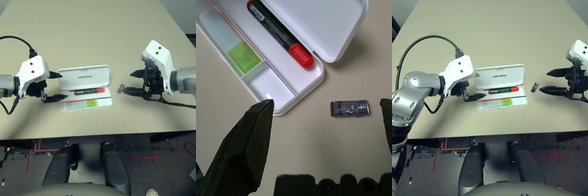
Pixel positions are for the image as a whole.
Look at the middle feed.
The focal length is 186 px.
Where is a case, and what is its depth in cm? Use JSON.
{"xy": [327, 22], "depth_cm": 19.6}
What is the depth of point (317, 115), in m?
0.214
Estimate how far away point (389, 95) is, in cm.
21.9
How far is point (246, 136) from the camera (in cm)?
8.2
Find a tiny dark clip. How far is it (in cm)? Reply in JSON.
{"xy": [351, 108], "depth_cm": 20.2}
